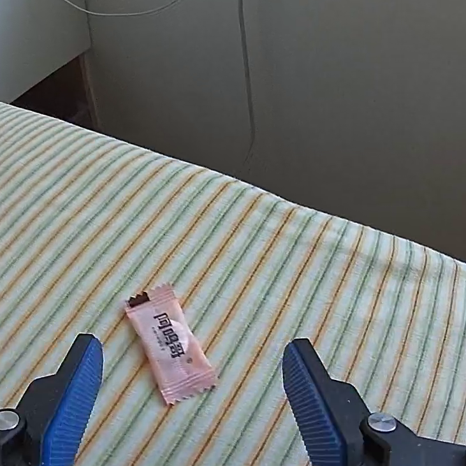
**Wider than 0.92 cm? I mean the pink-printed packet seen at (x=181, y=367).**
Yes

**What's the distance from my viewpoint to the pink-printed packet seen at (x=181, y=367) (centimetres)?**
It's about 14.7 cm away.

